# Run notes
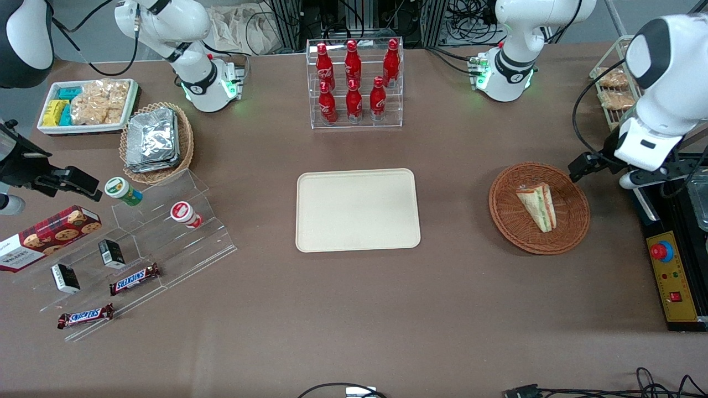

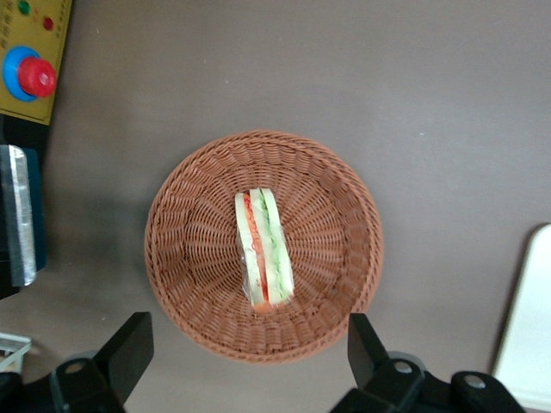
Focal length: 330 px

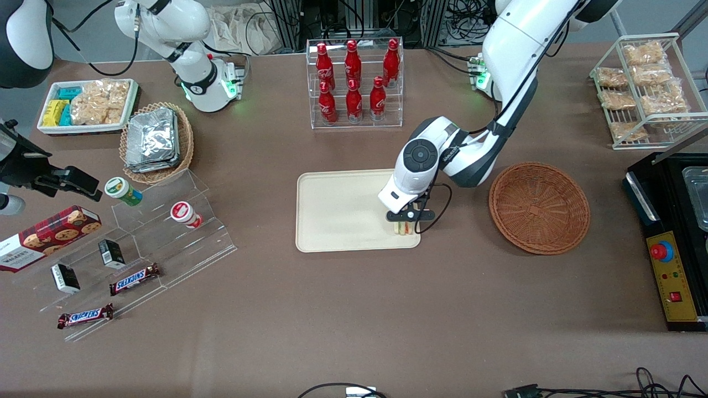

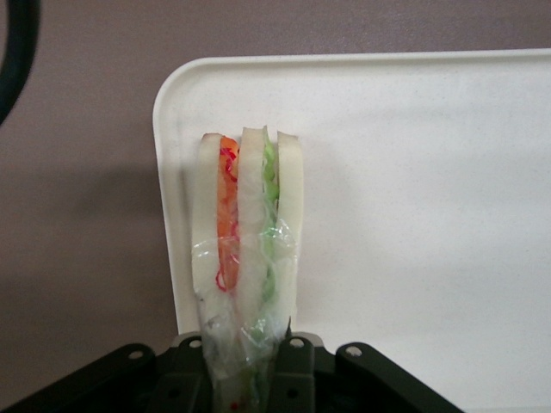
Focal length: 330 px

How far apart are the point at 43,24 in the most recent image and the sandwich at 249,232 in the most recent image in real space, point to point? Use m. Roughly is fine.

0.16 metres

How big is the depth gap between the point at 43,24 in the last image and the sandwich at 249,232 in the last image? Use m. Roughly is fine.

0.03 metres

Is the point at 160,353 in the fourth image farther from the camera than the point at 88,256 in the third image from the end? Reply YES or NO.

NO

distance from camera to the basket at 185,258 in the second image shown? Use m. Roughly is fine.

0.46 metres

